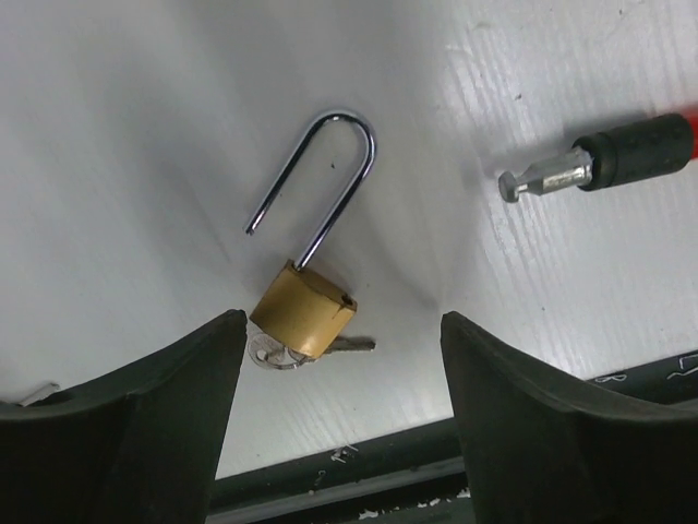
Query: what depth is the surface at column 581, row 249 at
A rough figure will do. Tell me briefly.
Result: Around 14 centimetres.
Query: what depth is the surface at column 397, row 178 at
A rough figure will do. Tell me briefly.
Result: Around 14 centimetres.
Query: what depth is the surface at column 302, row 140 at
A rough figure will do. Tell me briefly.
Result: Around 13 centimetres.
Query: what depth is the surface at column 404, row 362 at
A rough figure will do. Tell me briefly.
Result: Around 17 centimetres.
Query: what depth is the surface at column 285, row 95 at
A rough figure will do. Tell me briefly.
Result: Around 13 centimetres.
